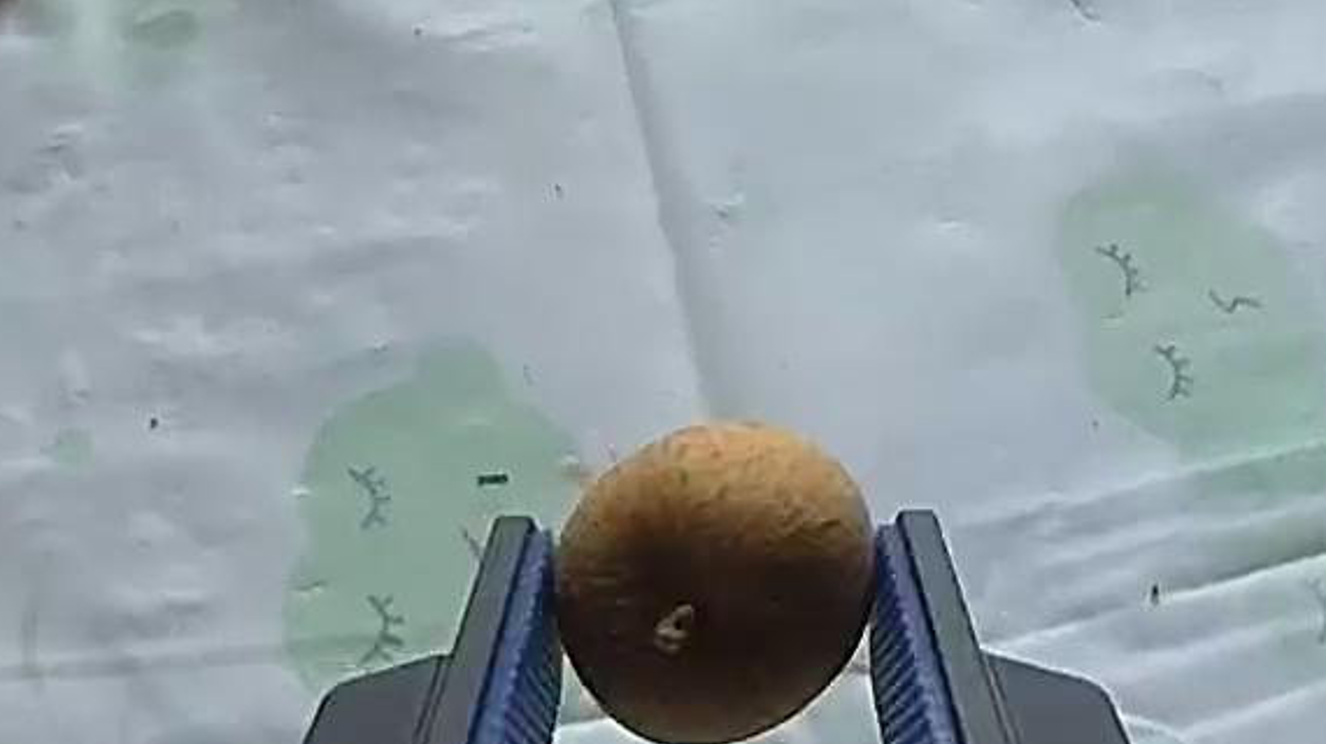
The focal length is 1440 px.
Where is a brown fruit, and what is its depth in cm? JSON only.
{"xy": [722, 552], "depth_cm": 11.0}
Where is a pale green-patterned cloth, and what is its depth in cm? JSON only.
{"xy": [1136, 70], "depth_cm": 26.3}
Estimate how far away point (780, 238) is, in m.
0.231
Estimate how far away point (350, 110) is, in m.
0.252
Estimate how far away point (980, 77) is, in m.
0.260
